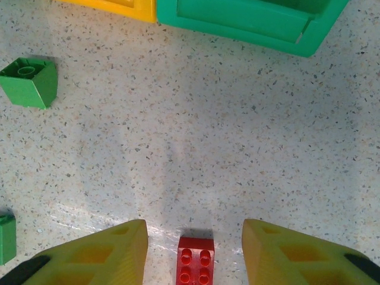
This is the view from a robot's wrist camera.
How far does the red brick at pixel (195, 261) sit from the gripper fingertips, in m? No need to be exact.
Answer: approx. 0.12 metres
